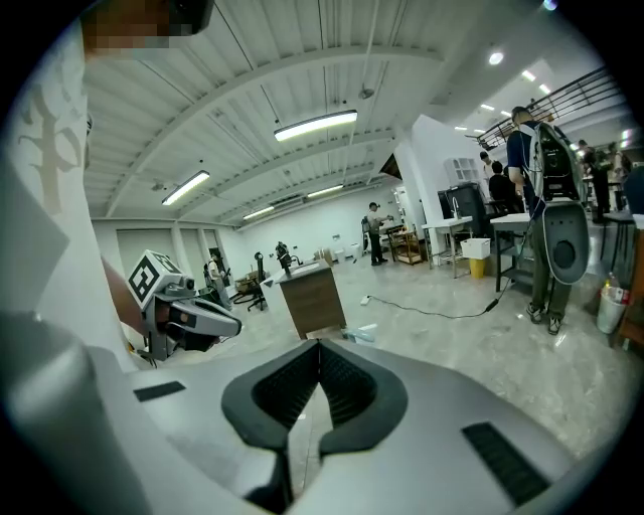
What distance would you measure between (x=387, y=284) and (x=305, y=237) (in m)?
2.965

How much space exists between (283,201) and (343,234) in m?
2.107

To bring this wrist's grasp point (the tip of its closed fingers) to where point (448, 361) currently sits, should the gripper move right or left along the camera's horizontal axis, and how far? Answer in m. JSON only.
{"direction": "right", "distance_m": 0.853}

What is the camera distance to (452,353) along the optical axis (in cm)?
77.1

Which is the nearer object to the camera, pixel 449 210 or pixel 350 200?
pixel 449 210

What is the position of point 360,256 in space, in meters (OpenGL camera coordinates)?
(1.236, 0.210, -4.678)

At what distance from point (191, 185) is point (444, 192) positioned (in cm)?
456.4

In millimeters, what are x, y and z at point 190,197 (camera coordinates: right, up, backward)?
(-2975, 1509, -2672)

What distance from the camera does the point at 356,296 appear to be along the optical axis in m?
2.277

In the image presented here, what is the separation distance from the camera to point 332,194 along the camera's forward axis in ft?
14.556

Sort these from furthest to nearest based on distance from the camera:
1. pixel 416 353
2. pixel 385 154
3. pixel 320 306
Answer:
1. pixel 385 154
2. pixel 320 306
3. pixel 416 353

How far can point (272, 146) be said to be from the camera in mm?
2227

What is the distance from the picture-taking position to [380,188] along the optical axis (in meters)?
4.452

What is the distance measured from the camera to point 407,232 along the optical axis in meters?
2.790

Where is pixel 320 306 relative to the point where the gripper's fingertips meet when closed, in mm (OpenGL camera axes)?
(-1, -319, -1193)

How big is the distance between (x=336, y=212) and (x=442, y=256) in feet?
10.502

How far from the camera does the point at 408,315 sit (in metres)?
1.405

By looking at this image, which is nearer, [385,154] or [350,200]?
[385,154]

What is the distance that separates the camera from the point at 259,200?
420.0 cm

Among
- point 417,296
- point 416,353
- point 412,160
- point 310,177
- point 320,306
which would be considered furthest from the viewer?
point 310,177

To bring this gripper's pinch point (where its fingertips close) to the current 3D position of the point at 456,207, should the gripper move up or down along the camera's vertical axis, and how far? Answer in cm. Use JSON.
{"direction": "up", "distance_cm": 89.6}

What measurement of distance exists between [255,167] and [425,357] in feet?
12.589

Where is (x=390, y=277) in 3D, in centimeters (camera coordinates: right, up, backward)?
(126.0, -24.3, -260.7)

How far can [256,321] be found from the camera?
7.805 feet

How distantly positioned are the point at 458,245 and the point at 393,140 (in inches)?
95.88

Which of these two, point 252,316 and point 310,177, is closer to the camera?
point 252,316

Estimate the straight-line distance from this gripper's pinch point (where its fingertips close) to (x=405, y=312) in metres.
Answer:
1.703
